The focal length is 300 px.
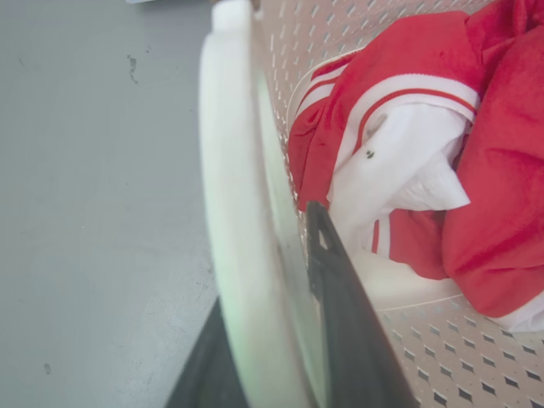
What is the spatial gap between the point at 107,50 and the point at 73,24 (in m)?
0.065

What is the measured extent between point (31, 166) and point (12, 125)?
0.223ft

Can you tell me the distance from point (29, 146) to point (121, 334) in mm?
296

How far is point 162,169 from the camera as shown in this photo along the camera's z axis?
0.442 metres

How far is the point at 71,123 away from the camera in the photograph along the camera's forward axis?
0.448m

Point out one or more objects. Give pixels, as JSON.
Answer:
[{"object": "basket wall", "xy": [523, 374]}, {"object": "white loop handle", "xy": [228, 164]}]

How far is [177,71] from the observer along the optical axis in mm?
445

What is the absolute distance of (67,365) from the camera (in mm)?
435

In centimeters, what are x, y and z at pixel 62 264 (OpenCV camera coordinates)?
(-28.8, 8.3, 44.1)

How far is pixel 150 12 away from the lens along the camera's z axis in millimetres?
444

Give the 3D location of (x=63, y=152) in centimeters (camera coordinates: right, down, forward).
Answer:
(-29.4, -7.3, 44.6)

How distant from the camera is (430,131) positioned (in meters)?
0.162

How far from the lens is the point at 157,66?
446 mm

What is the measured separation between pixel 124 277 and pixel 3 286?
171 mm

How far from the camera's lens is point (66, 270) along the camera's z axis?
44.1cm
